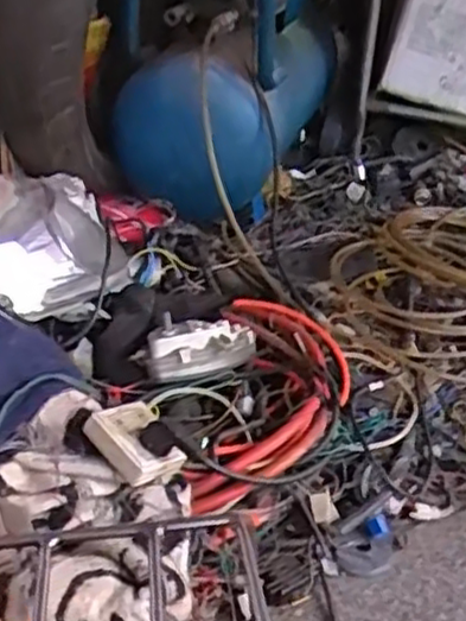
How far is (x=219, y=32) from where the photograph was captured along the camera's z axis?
1.418 meters

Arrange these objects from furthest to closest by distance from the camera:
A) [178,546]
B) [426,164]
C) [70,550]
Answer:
[426,164], [178,546], [70,550]

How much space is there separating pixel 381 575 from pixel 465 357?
38.0 cm

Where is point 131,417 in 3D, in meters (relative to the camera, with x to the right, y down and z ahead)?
(-0.109, 0.115, 0.877)

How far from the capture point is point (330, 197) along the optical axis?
1552 mm

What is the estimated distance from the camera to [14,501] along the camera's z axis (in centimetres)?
77.6

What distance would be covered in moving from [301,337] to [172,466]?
31.7cm

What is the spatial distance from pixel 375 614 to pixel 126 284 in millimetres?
539

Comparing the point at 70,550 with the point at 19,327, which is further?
the point at 19,327

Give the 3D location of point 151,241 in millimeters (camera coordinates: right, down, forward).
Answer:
(-125, -105, 1261)

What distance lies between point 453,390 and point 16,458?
57.8 cm

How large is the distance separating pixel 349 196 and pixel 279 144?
20.3 cm

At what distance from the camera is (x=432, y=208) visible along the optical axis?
4.960ft

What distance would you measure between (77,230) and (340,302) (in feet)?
1.320

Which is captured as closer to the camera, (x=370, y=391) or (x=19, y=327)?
(x=19, y=327)

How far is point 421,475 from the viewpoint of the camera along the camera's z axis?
37.88 inches

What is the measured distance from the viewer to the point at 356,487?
3.085ft

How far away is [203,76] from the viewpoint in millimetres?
1325

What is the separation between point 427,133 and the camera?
5.723 feet

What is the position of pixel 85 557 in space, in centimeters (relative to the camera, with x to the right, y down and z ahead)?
(-12.9, 21.7, 71.9)

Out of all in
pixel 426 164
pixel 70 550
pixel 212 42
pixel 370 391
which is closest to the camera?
pixel 70 550

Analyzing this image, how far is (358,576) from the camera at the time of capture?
86.7cm

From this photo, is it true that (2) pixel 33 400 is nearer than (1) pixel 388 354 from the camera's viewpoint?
Yes
